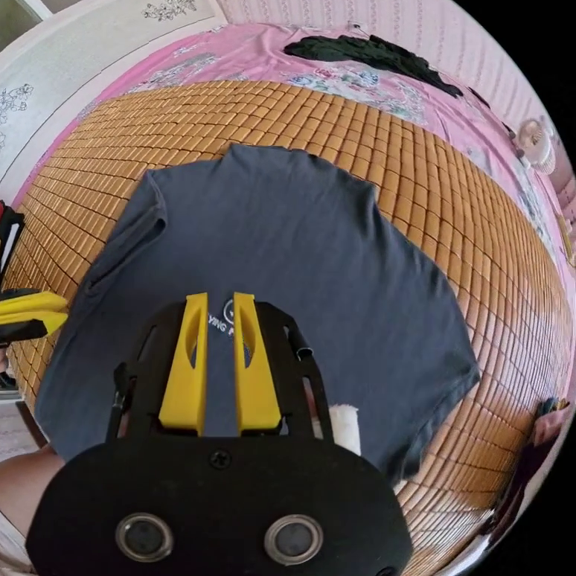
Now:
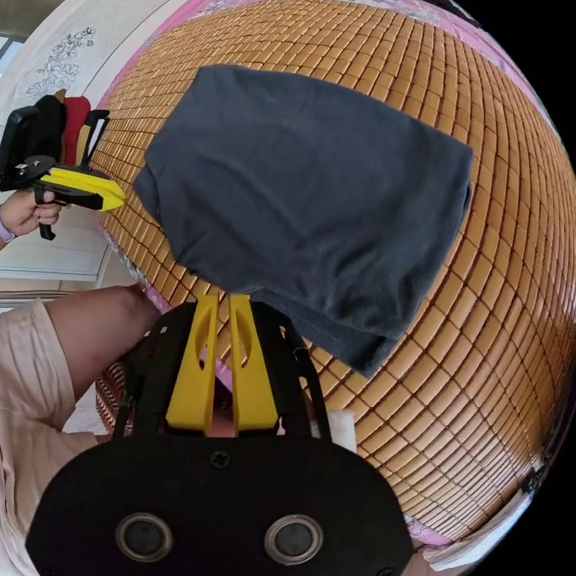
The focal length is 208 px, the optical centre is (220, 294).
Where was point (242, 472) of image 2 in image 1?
on the gripper
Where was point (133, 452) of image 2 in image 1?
on the gripper
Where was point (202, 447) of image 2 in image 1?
on the gripper
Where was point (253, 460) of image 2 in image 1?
on the gripper
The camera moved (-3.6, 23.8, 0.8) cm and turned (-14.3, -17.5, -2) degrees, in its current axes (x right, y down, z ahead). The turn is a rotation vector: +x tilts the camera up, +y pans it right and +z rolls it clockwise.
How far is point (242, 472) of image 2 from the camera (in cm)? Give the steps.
Match in image 1: it moves with the camera, so can't triangulate
Depth ≈ 4.0 cm
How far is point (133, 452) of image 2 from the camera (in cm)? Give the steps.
Match in image 1: it moves with the camera, so can't triangulate
Depth ≈ 4.4 cm
